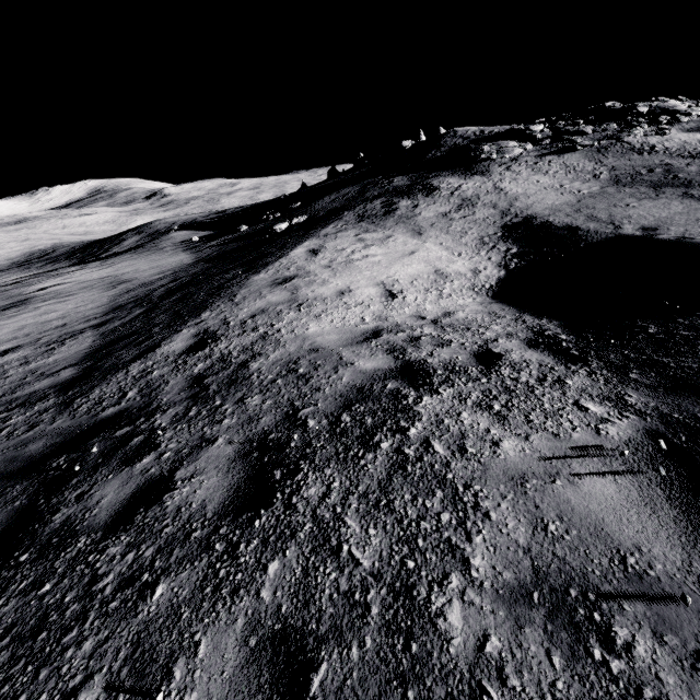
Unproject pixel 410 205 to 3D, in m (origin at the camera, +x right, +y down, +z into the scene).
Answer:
(2.83, -6.76, 16.33)

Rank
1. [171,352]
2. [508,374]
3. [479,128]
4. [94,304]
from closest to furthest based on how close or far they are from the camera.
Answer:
1. [508,374]
2. [171,352]
3. [94,304]
4. [479,128]

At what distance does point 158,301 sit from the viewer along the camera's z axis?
10.6m

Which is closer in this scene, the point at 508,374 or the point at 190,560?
the point at 190,560

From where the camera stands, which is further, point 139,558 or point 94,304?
point 94,304

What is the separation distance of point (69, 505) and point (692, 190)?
1898 centimetres

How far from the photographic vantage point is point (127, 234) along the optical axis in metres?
68.7

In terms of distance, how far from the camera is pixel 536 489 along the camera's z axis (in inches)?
92.7

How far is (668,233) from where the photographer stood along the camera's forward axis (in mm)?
9305

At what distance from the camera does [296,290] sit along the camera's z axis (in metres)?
8.28

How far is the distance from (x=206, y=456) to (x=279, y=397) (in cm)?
107

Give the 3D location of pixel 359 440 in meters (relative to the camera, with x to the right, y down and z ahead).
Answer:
(0.08, 0.82, 3.18)

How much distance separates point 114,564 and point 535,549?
2770 mm

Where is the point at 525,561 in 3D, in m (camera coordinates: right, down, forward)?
(0.98, 1.18, 1.94)

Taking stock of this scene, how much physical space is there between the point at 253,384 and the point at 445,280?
6.09 m

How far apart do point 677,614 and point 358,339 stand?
14.7ft

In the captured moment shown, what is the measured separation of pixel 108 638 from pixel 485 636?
2066 millimetres

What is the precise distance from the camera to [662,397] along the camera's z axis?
11.0ft

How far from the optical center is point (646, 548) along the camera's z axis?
189 centimetres

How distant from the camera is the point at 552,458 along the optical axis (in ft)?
8.59

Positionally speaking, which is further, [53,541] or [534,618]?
[53,541]

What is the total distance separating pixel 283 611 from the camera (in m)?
1.94

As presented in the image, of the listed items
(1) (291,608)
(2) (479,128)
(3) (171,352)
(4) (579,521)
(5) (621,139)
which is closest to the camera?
(1) (291,608)
